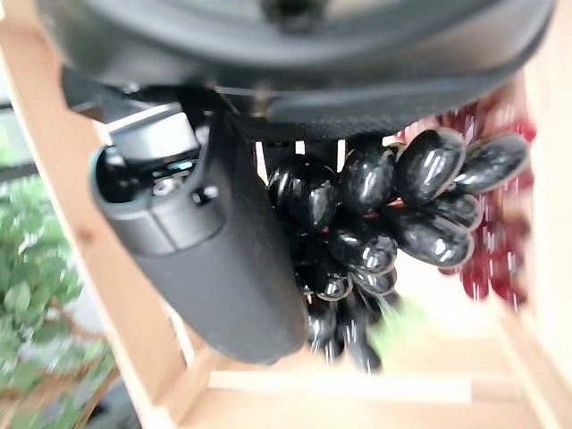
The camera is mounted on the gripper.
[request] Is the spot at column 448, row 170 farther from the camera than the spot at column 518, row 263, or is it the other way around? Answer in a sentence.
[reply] Between the spot at column 448, row 170 and the spot at column 518, row 263, the one lying at greater depth is the spot at column 518, row 263.
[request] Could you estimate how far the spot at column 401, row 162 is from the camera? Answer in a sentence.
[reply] The spot at column 401, row 162 sits 8.8 cm from the camera.
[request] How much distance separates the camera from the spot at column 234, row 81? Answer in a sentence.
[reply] The estimated depth of the spot at column 234, row 81 from the camera is 4.8 cm.
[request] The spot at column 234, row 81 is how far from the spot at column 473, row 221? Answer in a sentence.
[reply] Going straight from the spot at column 473, row 221 to the spot at column 234, row 81 covers 9.8 cm.
